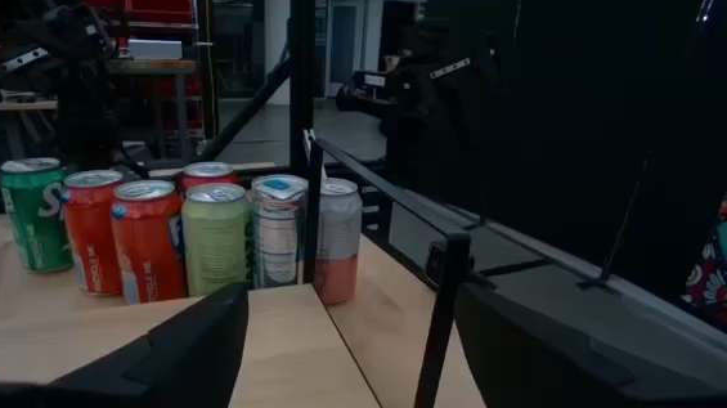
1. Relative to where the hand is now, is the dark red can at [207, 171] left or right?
Left
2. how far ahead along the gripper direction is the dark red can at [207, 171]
356 millimeters
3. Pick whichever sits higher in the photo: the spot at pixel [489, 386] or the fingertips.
The fingertips
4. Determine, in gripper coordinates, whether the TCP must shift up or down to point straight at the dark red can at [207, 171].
Down
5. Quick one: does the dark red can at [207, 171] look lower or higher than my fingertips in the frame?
Higher
